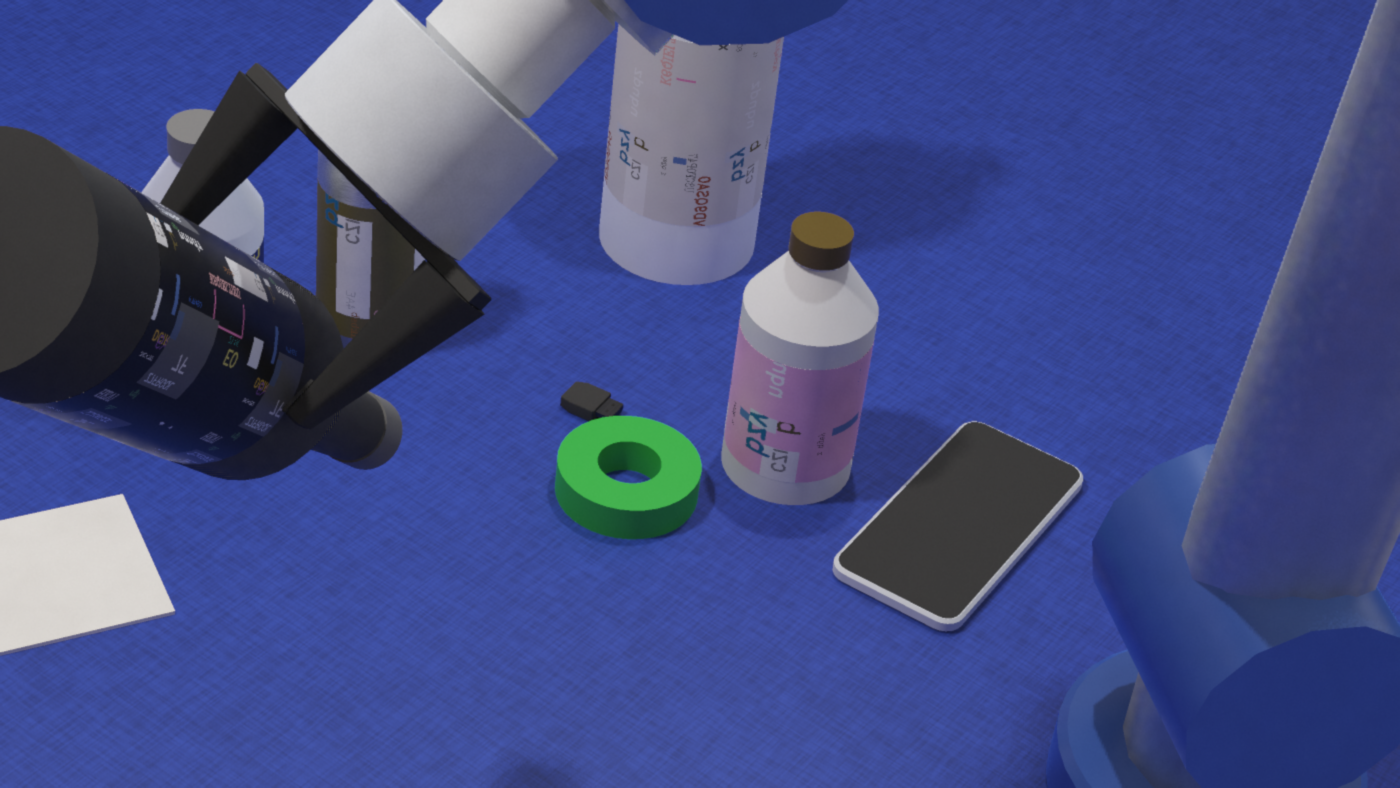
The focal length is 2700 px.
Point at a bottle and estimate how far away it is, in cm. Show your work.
Pixel: (800, 368)
Edges: (736, 348), (868, 367)
Apparent span = sqrt((868 - 736)^2 + (367 - 348)^2) = 133 px
Real span: about 6.5 cm
Depth = focal length * real span / apparent span = 2700 * 6.5 / 133 = 132.0 cm
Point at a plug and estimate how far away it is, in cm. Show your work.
Pixel: (589, 402)
Edges: (565, 392), (617, 414)
Apparent span = sqrt((617 - 565)^2 + (414 - 392)^2) = 56 px
Real span: about 3.0 cm
Depth = focal length * real span / apparent span = 2700 * 3.0 / 56 = 144.6 cm
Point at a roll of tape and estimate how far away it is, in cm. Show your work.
Pixel: (622, 500)
Edges: (556, 471), (699, 484)
Apparent span = sqrt((699 - 556)^2 + (484 - 471)^2) = 144 px
Real span: about 7.1 cm
Depth = focal length * real span / apparent span = 2700 * 7.1 / 144 = 133.1 cm
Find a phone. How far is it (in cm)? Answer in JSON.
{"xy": [958, 526], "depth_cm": 134.3}
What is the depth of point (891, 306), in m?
1.493
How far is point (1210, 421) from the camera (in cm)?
144.2
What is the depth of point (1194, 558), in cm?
111.9
